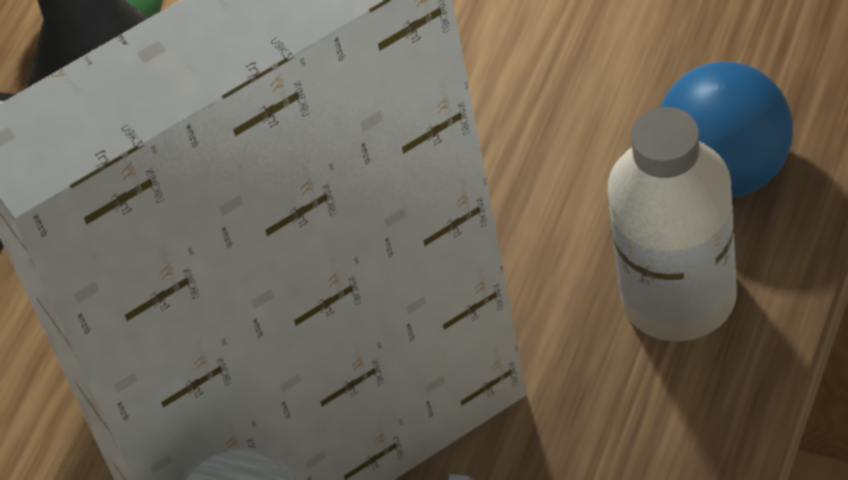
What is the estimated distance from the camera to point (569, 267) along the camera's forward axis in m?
1.21

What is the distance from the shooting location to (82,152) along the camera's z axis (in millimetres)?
893

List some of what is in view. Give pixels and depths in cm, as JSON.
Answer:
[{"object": "bottle", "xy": [673, 229], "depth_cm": 110.3}]

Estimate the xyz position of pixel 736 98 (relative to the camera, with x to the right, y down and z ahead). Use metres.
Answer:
(0.149, -0.067, 1.172)

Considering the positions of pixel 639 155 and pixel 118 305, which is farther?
pixel 639 155

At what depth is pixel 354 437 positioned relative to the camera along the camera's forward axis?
1.11 meters

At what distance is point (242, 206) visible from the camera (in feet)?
3.11

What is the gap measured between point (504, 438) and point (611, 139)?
0.18 m

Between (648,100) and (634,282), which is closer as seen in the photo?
(634,282)

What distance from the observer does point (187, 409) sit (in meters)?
1.02

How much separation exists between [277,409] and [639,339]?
8.20 inches

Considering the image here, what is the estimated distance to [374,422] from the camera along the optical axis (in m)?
1.11

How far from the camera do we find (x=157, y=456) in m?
1.03

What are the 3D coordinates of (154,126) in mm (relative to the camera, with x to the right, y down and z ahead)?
(-98, -41, 895)

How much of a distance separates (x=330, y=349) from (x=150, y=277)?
0.414 feet

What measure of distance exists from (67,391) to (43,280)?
0.30m

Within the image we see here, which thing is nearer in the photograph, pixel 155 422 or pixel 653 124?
pixel 155 422

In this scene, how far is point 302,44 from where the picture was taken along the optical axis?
2.981 feet
